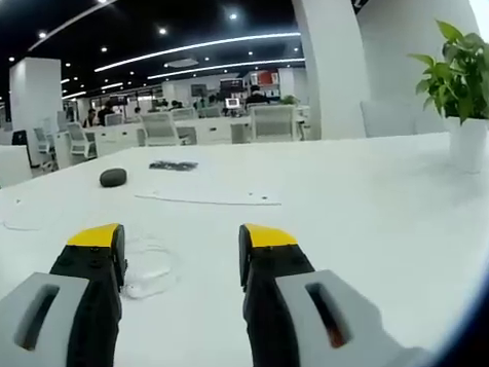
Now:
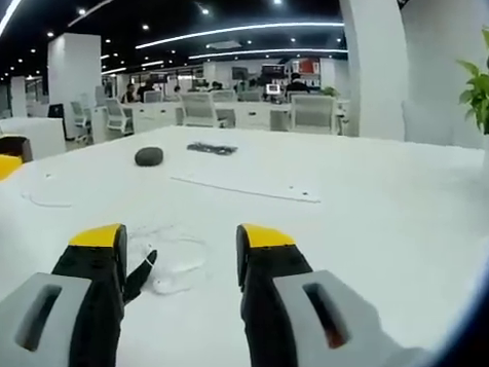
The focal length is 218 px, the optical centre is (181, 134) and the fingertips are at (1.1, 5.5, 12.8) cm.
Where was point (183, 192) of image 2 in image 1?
[147, 208]
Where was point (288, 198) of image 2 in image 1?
[247, 204]
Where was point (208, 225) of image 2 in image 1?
[173, 235]
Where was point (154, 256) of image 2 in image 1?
[126, 265]
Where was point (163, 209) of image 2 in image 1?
[130, 224]
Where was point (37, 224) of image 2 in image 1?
[12, 248]
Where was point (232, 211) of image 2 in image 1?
[195, 221]
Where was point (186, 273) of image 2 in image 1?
[157, 279]
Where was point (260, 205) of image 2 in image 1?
[222, 212]
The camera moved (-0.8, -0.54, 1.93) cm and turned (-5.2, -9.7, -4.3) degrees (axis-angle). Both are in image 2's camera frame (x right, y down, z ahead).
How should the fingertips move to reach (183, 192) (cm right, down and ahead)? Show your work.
In image 1: (147, 208)
Lens distortion: small
Without the rotation = (147, 208) rotated by (5.2, 9.7, 4.3) degrees = (180, 184)
Parallax in y = 184 - 192 = -8 px, too small to triangulate
Estimated depth ~ 37.3 cm
Right of the camera ~ 0.3 cm
Down from the camera ~ 10.2 cm
Offset = (right, down, depth) - fingertips = (0.3, 10.2, 37.3) - (1.1, 5.5, 12.8) = (-0.8, 4.7, 24.5) cm
Is that point where the fingertips would close? no
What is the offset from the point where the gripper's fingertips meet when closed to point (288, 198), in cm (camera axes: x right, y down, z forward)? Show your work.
In image 1: (247, 204)
Lens distortion: too large to triangulate
Estimated depth ~ 31.7 cm
Right of the camera ~ 17.5 cm
Down from the camera ~ 10.6 cm
Offset = (right, down, depth) - fingertips = (17.5, 10.6, 31.7) - (1.1, 5.5, 12.8) = (16.4, 5.1, 18.9) cm
Is that point where the fingertips would close? no
